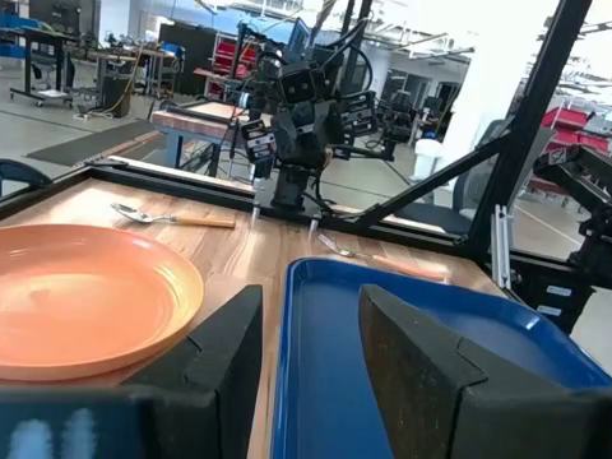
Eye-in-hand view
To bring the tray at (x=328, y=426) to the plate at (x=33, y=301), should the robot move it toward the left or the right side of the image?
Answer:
left
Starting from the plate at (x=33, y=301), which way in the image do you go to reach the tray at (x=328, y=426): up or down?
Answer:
down
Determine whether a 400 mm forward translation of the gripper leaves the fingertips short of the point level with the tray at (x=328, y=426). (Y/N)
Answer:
N
